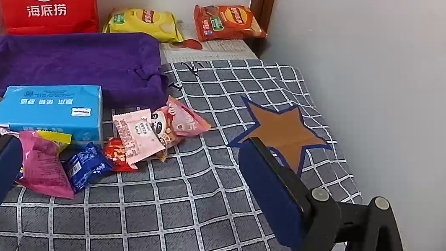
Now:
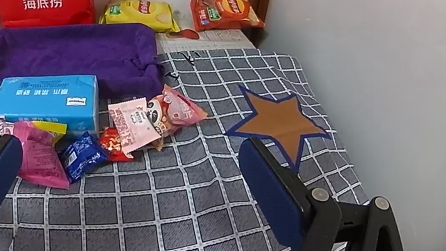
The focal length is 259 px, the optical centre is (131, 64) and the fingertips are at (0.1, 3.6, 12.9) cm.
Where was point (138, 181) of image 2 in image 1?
[142, 191]
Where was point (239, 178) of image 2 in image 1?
[241, 189]
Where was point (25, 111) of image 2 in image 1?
[29, 120]
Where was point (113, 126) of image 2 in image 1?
[118, 136]
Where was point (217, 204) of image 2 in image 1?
[220, 214]
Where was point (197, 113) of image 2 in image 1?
[201, 125]
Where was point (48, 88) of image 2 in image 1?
[53, 97]
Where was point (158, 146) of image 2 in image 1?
[162, 157]
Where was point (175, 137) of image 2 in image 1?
[178, 148]
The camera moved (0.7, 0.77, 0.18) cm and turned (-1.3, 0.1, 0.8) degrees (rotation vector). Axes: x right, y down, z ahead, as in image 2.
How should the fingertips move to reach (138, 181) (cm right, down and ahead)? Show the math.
Same point in image 1: (142, 191)
Lens distortion: too large to triangulate
Estimated depth ≈ 29.4 cm
Right of the camera ≈ 0.8 cm
Down from the camera ≈ 14.3 cm
Offset = (right, down, depth) − fingertips = (0.8, 14.3, 29.4) − (0.1, 3.6, 12.9) = (0.7, 10.7, 16.5) cm
Between the fingers? no
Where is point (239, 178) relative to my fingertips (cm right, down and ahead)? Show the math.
Same point in image 1: (241, 189)
Lens distortion: too large to triangulate
Estimated depth ≈ 28.7 cm
Right of the camera ≈ 13.8 cm
Down from the camera ≈ 14.6 cm
Offset = (right, down, depth) − fingertips = (13.8, 14.6, 28.7) − (0.1, 3.6, 12.9) = (13.7, 11.0, 15.8) cm
Between the fingers? no
